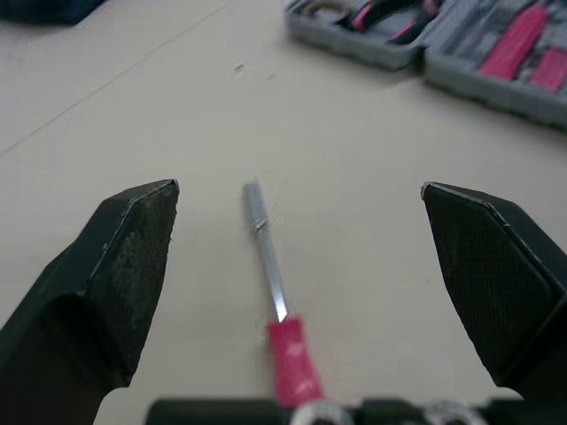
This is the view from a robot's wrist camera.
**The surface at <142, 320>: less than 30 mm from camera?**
No

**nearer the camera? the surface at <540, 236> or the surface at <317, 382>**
The surface at <540, 236>

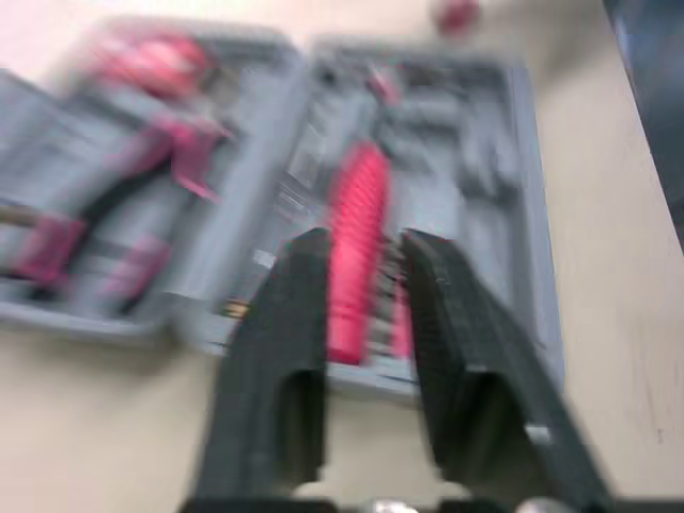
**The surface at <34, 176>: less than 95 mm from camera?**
No

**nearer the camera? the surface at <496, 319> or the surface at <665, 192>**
The surface at <496, 319>

